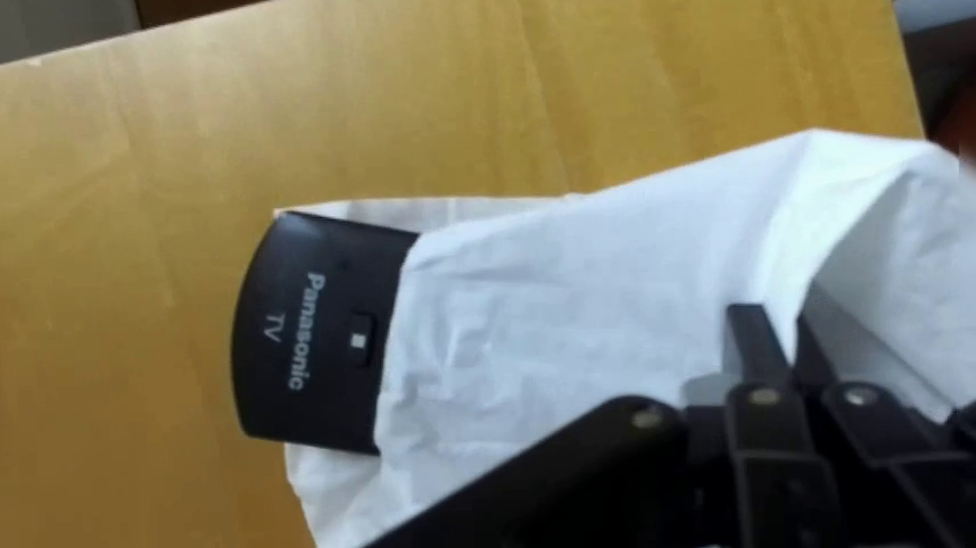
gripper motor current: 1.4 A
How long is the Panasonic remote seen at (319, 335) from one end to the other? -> Around 5.0 cm.
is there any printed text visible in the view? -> Yes, there is.
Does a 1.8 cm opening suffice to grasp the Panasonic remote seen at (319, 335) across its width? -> No.
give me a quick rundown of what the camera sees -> A black Panasonic TV remote is sticking out of a crumpled white paper or cloth-like cover on a light wooden surface. Black gripper fingers reach in from the lower right, over the white material.
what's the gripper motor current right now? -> The gripper motor current is 1.4 A.
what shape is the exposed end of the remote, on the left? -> It's a gently curved, rounded edge.
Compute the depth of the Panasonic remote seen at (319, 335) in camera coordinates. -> Around 18.0 cm.
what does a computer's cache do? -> It keeps frequently used data close at hand so it can be accessed faster.
